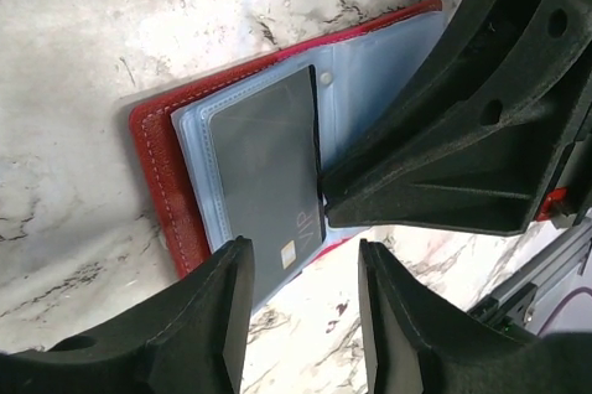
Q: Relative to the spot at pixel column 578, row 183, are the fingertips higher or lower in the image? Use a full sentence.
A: In the image, the fingertips appear lower than the spot at pixel column 578, row 183.
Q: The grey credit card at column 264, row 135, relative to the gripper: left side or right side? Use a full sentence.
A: To center on the grey credit card at column 264, row 135, the arm must translate left.
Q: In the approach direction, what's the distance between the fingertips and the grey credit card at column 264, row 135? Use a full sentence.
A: The remaining forward travel before the fingers are even with the grey credit card at column 264, row 135 is 4.3 centimetres.
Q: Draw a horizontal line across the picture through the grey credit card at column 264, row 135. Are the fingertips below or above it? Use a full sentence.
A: The fingertips appear below the grey credit card at column 264, row 135 in the picture.
